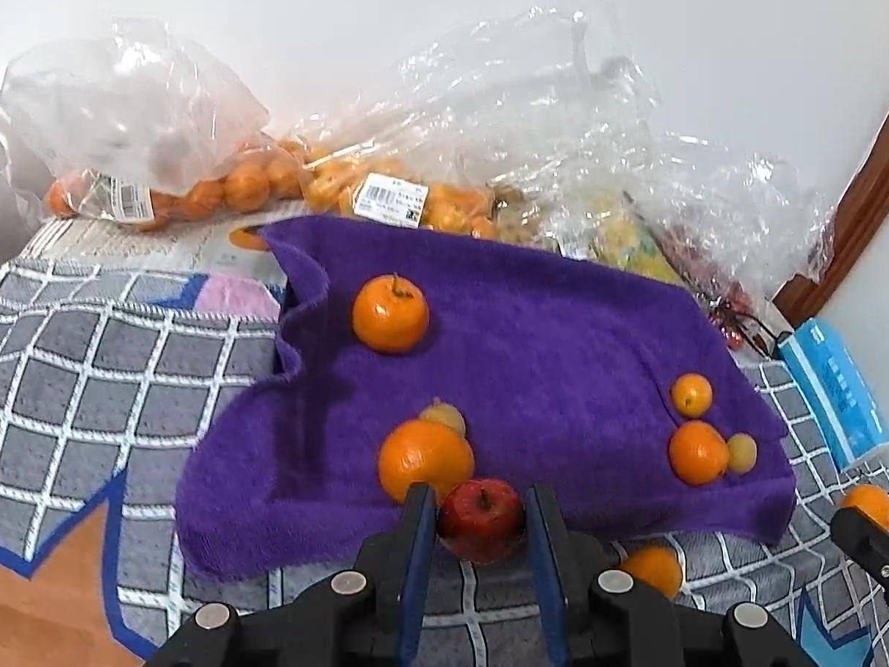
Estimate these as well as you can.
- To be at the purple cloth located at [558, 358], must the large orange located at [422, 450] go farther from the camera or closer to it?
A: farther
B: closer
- A
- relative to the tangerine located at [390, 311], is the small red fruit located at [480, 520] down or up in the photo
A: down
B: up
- A
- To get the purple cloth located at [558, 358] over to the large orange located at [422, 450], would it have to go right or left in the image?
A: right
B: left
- B
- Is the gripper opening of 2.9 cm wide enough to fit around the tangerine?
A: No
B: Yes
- A
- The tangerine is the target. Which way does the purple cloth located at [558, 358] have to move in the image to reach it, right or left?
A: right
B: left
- B
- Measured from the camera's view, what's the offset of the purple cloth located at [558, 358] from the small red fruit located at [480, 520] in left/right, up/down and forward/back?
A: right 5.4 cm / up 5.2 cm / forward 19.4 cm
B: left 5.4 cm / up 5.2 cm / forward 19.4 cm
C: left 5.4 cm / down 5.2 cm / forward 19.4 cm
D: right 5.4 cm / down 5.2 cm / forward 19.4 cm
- A
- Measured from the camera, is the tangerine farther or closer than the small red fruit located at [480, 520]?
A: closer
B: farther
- B
